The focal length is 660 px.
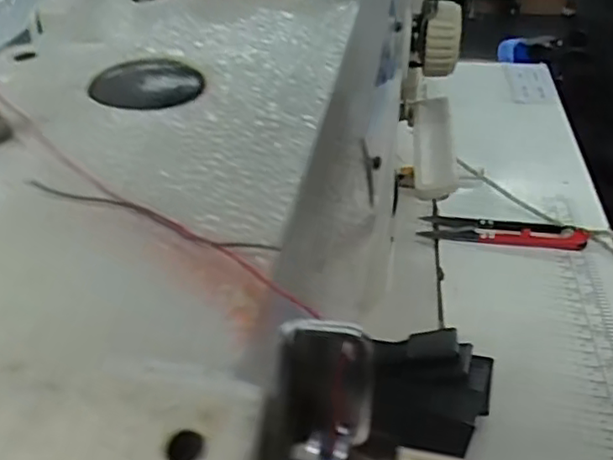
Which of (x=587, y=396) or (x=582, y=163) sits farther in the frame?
(x=582, y=163)

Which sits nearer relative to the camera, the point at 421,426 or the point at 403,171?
the point at 421,426

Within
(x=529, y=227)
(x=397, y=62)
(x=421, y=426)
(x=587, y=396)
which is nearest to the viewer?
(x=421, y=426)

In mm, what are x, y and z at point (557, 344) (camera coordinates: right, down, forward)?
(136, 62, 357)

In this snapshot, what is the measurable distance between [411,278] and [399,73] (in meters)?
0.122

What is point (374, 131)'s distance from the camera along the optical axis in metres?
0.456

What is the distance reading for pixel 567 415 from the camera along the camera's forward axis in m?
0.321

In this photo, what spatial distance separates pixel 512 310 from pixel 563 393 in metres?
0.061

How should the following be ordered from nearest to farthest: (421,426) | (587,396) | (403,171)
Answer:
(421,426), (587,396), (403,171)

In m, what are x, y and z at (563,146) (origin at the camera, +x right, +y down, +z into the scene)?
(0.247, -0.080, 0.630)

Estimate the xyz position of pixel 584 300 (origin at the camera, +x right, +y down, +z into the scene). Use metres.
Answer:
(0.163, 0.042, 0.384)

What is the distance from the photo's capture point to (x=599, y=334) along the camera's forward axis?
1.189 ft

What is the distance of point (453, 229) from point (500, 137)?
198 millimetres

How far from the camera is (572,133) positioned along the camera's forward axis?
0.621m

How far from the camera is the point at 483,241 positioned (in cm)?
42.7

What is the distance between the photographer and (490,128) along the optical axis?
593mm

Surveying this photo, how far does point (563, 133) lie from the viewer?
61.9cm

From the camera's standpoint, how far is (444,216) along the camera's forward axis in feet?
1.455

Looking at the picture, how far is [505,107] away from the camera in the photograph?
58.4cm

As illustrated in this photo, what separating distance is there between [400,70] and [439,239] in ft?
0.371

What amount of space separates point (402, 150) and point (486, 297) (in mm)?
138

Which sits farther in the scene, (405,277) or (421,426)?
(405,277)

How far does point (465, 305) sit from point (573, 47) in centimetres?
41.0
